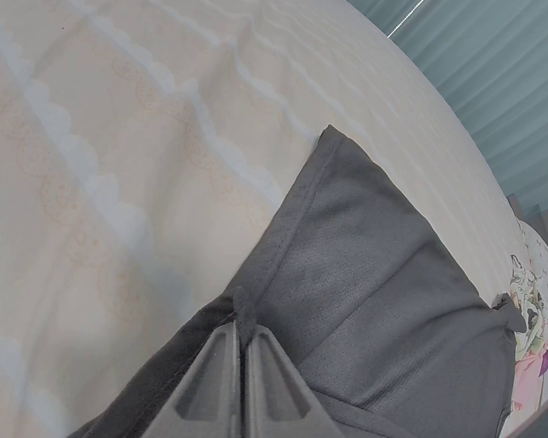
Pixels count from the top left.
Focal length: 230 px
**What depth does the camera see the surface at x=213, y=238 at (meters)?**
0.114 meters

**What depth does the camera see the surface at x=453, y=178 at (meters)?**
0.391 meters

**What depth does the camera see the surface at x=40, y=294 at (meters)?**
0.062 meters

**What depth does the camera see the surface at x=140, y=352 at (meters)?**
0.077 meters

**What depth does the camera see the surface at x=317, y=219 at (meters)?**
0.144 meters

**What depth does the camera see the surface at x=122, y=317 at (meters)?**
0.078 meters

